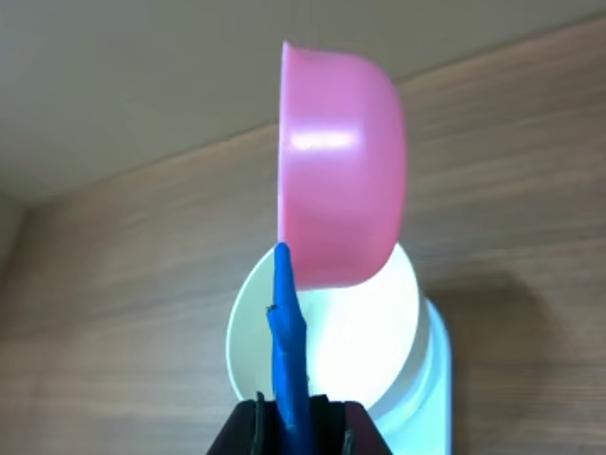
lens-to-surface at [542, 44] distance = 53 centimeters.
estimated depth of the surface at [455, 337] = 45 centimeters.
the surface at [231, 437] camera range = 8 centimeters.
